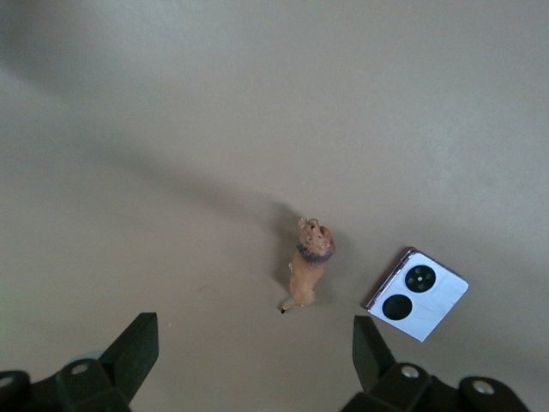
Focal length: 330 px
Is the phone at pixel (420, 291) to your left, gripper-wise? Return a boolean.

false

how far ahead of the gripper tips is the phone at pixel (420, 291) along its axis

7.2 in ahead.

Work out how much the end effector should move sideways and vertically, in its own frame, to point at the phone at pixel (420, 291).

Shift 6.4 in right and 1.6 in down.

